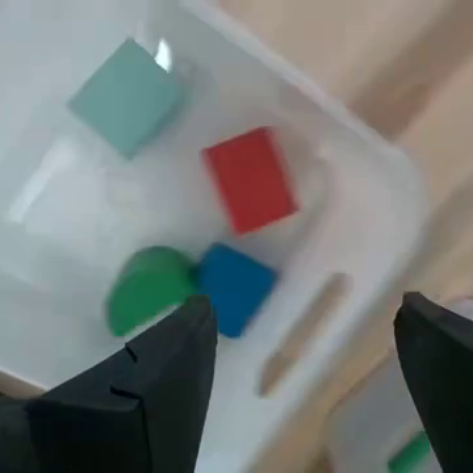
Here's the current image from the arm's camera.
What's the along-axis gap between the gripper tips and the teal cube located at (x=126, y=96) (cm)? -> 9 cm or so.
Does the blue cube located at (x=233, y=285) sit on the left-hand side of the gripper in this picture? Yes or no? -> yes
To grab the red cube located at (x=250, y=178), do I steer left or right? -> Pretty sure it's left.
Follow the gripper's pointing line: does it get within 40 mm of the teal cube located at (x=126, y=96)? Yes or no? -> no
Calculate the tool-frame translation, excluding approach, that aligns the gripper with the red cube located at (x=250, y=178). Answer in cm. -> Go 2 cm left and 2 cm up.
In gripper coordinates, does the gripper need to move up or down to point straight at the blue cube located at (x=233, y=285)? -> Go down.
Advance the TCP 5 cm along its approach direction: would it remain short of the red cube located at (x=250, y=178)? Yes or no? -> yes
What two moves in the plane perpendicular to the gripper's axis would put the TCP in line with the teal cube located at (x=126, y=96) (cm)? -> Go 7 cm left and 5 cm up.
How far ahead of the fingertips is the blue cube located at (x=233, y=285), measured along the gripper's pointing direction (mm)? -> About 74 mm along the axis.
